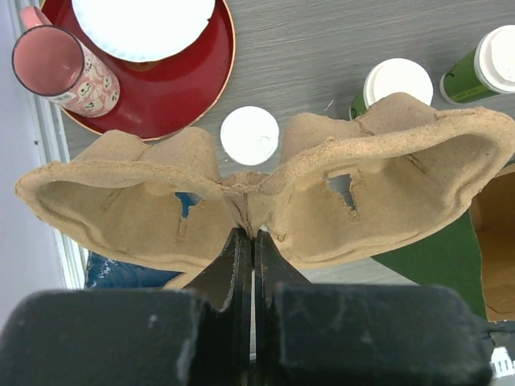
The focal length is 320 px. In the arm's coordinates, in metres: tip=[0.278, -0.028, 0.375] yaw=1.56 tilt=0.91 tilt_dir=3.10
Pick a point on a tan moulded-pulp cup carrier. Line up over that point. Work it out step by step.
Tan moulded-pulp cup carrier: at (378, 194)
Where the gripper would land: (244, 213)
Error right in the image ≈ 0.070 m
Error up in the image ≈ 0.019 m
Image right, in the arm's axes = (cos(yaw), sin(yaw)) = (cos(1.56), sin(1.56)) = (0.011, 1.000)
Image up, in the arm's axes = (-sin(yaw), cos(yaw)) = (-1.000, 0.011)
Move = error right × image right + error up × image up = 0.070 × (0.011, 1.000) + 0.019 × (-1.000, 0.011) = (-0.018, 0.070) m
Target = tip + move = (0.278, -0.028) + (-0.018, 0.070) = (0.260, 0.042) m
Length of the move = √((-0.018)² + 0.070²) = 0.072 m
Already lined up (within 0.02 m)? 0.072 ≥ 0.02, so no
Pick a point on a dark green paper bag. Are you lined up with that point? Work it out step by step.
Dark green paper bag: at (434, 257)
Where the gripper would land: (244, 213)
Error right in the image ≈ 0.190 m
Error up in the image ≈ -0.039 m
Image right, in the arm's axes = (cos(yaw), sin(yaw)) = (cos(1.56), sin(1.56)) = (0.011, 1.000)
Image up, in the arm's axes = (-sin(yaw), cos(yaw)) = (-1.000, 0.011)
Move = error right × image right + error up × image up = 0.190 × (0.011, 1.000) + (-0.039) × (-1.000, 0.011) = (0.041, 0.190) m
Target = tip + move = (0.278, -0.028) + (0.041, 0.190) = (0.319, 0.162) m
Length of the move = √(0.041² + 0.190²) = 0.194 m
Lined up (within 0.02 m)? 0.194 ≥ 0.02, so no
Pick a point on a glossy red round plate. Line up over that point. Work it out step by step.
Glossy red round plate: at (186, 89)
Where the gripper would land: (244, 213)
Error right in the image ≈ -0.093 m
Error up in the image ≈ 0.197 m
Image right, in the arm's axes = (cos(yaw), sin(yaw)) = (cos(1.56), sin(1.56)) = (0.011, 1.000)
Image up, in the arm's axes = (-sin(yaw), cos(yaw)) = (-1.000, 0.011)
Move = error right × image right + error up × image up = -0.093 × (0.011, 1.000) + 0.197 × (-1.000, 0.011) = (-0.198, -0.091) m
Target = tip + move = (0.278, -0.028) + (-0.198, -0.091) = (0.080, -0.119) m
Length of the move = √((-0.198)² + (-0.091)²) = 0.218 m
Already lined up (within 0.02 m)? 0.218 ≥ 0.02, so no
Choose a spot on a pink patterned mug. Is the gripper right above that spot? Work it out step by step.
Pink patterned mug: at (60, 67)
Where the gripper would land: (244, 213)
Error right in the image ≈ -0.227 m
Error up in the image ≈ 0.181 m
Image right, in the arm's axes = (cos(yaw), sin(yaw)) = (cos(1.56), sin(1.56)) = (0.011, 1.000)
Image up, in the arm's axes = (-sin(yaw), cos(yaw)) = (-1.000, 0.011)
Move = error right × image right + error up × image up = -0.227 × (0.011, 1.000) + 0.181 × (-1.000, 0.011) = (-0.183, -0.225) m
Target = tip + move = (0.278, -0.028) + (-0.183, -0.225) = (0.095, -0.253) m
Length of the move = √((-0.183)² + (-0.225)²) = 0.290 m
Lined up (within 0.02 m)? 0.290 ≥ 0.02, so no
